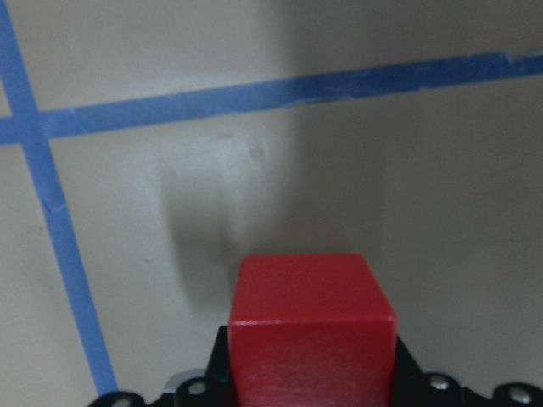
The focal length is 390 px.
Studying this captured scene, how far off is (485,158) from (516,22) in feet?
0.161

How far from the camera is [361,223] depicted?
0.526ft

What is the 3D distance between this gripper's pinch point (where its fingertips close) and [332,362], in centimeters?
4.2

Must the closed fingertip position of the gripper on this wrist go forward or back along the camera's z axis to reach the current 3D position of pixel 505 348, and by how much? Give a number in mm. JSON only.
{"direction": "forward", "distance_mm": 19}

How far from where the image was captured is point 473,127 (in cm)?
15.0

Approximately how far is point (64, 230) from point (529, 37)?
19.1 centimetres

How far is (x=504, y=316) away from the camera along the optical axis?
174 millimetres

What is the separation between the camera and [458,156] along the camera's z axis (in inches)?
6.04

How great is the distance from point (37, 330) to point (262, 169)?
0.399 ft

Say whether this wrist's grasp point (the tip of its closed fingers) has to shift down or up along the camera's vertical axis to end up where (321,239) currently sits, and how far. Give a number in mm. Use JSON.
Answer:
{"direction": "up", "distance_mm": 43}

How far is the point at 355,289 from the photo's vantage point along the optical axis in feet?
0.435

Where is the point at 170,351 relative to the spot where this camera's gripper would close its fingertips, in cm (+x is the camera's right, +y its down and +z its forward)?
(-5.9, 0.8, 1.5)

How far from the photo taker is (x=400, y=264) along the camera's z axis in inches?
6.53

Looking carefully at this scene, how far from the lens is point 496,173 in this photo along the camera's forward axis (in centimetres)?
15.6

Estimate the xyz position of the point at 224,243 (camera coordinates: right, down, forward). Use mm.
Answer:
(-20, 16, 161)

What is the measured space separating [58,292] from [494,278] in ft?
0.610

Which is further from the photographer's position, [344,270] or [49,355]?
[49,355]

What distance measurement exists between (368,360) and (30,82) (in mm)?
150

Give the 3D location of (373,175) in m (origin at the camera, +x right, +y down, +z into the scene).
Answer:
(0.039, -0.012, 0.155)

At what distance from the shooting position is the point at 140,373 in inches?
7.03

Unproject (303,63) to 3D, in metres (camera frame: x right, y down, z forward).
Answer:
(0.011, -0.051, 0.142)

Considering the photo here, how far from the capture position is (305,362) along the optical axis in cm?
12.0

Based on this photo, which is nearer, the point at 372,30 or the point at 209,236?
the point at 372,30

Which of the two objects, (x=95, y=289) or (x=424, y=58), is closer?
(x=424, y=58)

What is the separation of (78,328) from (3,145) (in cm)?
8.2
